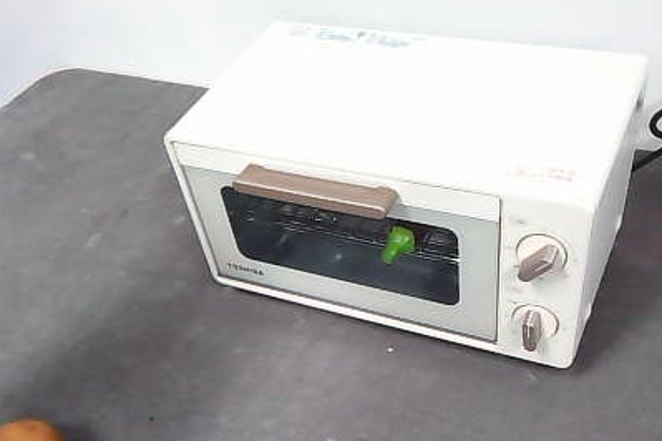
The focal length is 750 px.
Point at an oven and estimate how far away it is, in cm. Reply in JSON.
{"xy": [412, 189], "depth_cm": 56.2}
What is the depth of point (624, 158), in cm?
60.9
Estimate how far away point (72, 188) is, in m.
0.945
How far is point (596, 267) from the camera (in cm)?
62.7
